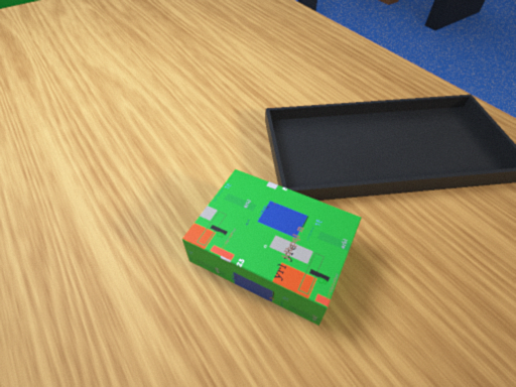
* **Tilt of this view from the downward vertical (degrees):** 39°
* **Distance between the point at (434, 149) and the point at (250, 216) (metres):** 0.25 meters
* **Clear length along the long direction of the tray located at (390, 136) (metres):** 0.26 meters
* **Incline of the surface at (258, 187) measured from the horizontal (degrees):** 0°
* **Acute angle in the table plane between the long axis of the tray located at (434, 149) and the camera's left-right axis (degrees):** 7°
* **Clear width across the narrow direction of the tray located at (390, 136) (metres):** 0.13 meters
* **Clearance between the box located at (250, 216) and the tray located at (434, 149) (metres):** 0.01 meters
